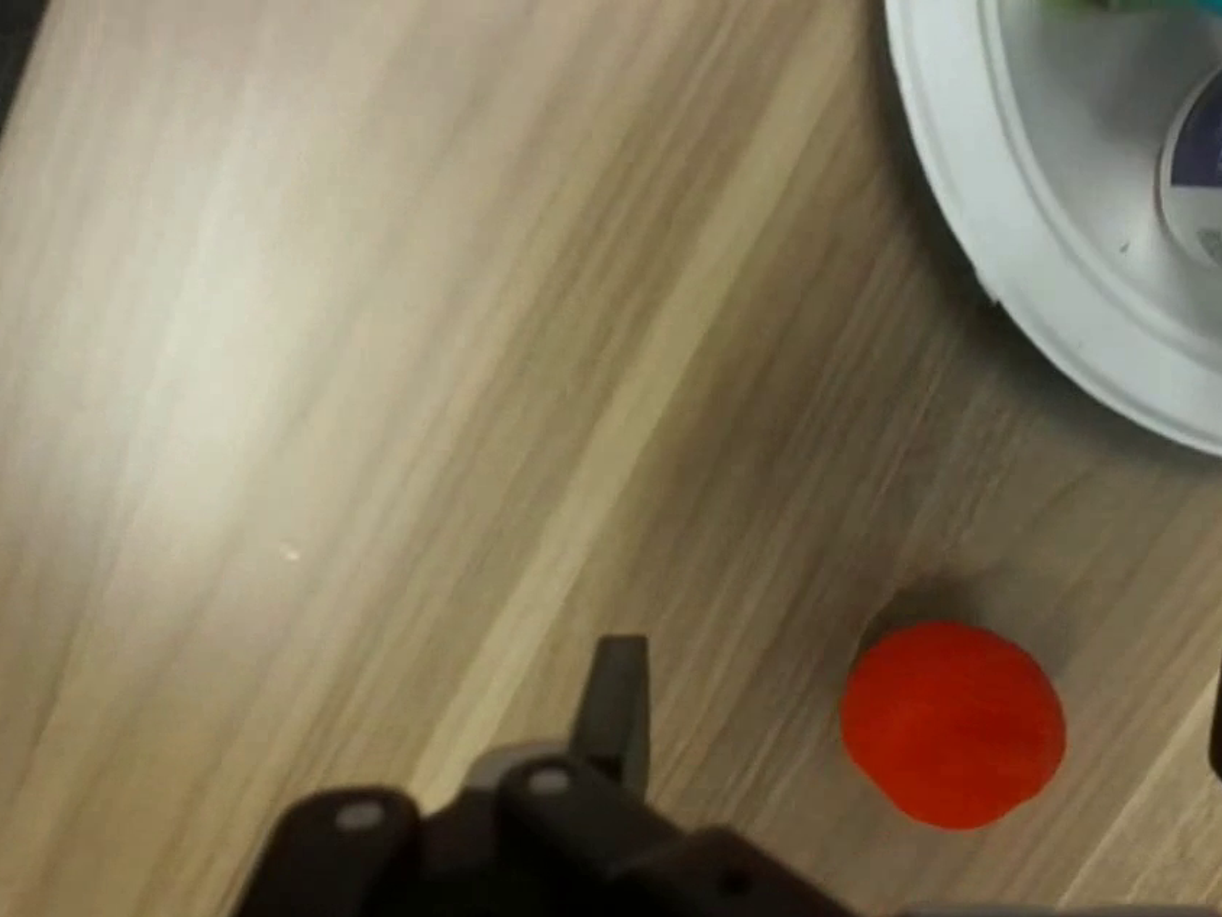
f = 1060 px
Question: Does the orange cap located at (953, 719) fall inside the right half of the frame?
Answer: yes

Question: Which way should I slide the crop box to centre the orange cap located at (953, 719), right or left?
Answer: right

